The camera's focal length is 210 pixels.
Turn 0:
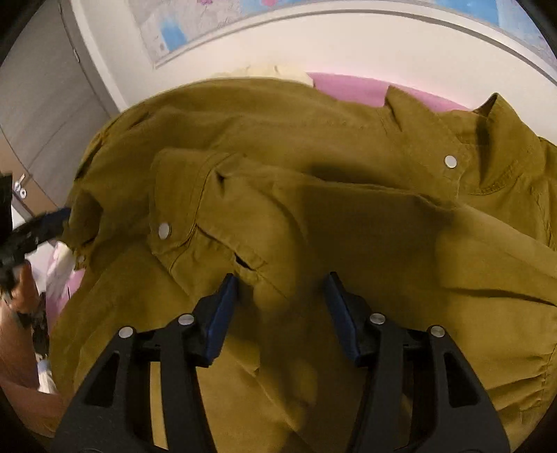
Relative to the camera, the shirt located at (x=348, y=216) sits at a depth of 117 mm.
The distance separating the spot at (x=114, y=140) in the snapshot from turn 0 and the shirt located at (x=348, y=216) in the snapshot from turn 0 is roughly 209 mm.
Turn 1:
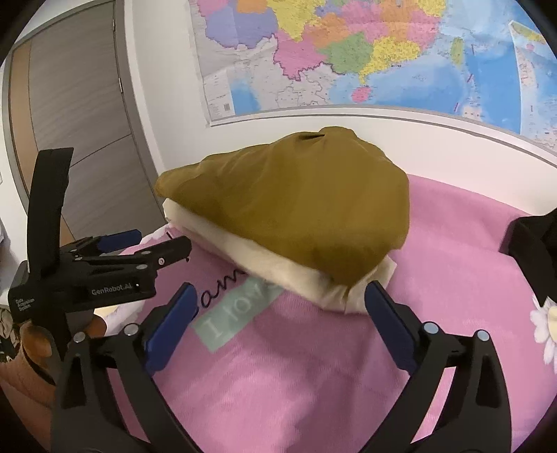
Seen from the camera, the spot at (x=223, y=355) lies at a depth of 168 mm.
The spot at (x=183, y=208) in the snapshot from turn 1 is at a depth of 291 mm.
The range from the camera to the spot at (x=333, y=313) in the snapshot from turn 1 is 187 mm.
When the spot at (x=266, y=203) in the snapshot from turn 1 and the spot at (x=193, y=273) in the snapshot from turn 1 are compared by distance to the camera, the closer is the spot at (x=266, y=203) in the snapshot from turn 1.
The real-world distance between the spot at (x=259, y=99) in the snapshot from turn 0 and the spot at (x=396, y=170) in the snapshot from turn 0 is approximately 132 mm.
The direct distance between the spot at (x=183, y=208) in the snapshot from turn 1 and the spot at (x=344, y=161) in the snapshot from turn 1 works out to 226 mm.
